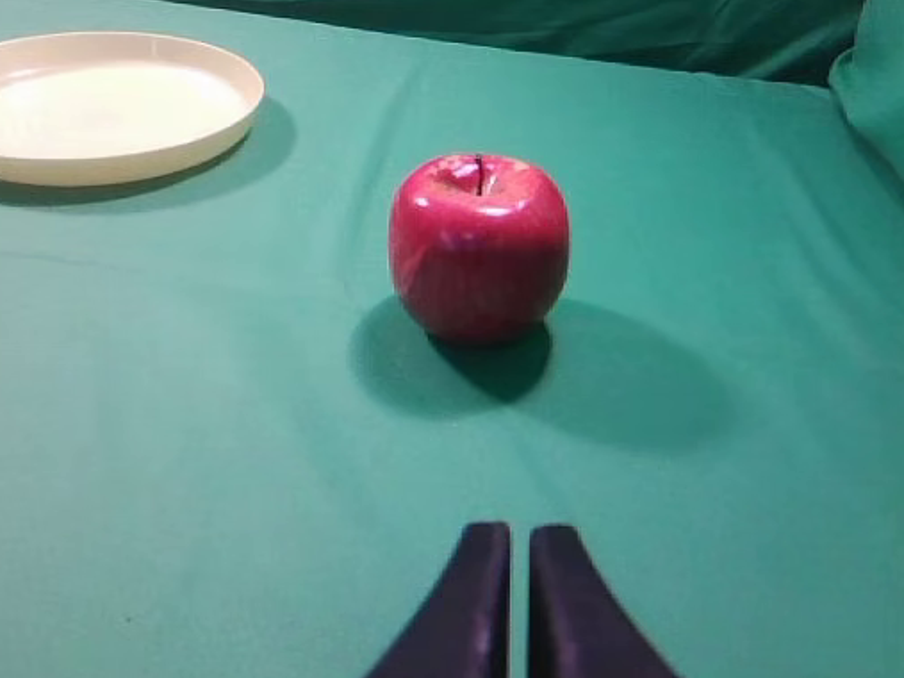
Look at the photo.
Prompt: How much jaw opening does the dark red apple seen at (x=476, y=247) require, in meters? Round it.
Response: Approximately 0.07 m.

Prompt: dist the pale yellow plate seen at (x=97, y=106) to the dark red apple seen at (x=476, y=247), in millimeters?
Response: Approximately 310 mm.

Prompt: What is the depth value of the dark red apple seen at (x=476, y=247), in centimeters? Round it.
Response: Approximately 33 cm.

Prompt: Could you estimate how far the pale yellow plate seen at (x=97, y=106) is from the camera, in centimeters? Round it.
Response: Approximately 51 cm.

